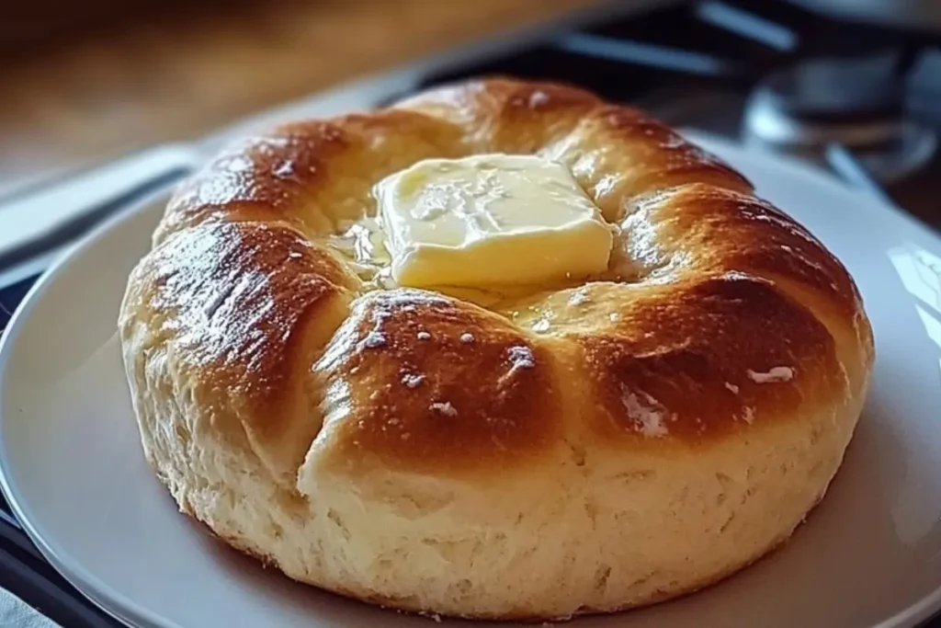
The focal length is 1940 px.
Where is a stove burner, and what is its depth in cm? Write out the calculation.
Pixel: (839, 114)
Endpoints: (751, 95), (934, 134)
Size in pixels = √((934 - 751)² + (134 - 95)²) = 187 px
Actual size ≈ 6.5 cm
Distance from the camera = focal length × actual size / size in pixels = 1940 × 6.5 / 187 = 67.4 cm
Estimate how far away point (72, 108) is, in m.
0.916
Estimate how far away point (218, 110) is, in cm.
91.5
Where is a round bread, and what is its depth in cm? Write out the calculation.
Pixel: (493, 390)
Endpoints: (125, 345), (865, 395)
Size in pixels = √((865 - 125)² + (395 - 345)²) = 742 px
Actual size ≈ 15.8 cm
Distance from the camera = focal length × actual size / size in pixels = 1940 × 15.8 / 742 = 41.3 cm
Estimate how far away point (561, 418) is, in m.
0.402
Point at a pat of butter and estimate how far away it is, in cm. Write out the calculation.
Pixel: (489, 222)
Endpoints: (380, 217), (610, 230)
Size in pixels = √((610 - 380)² + (230 - 217)²) = 230 px
Actual size ≈ 5.3 cm
Distance from the camera = focal length × actual size / size in pixels = 1940 × 5.3 / 230 = 44.7 cm
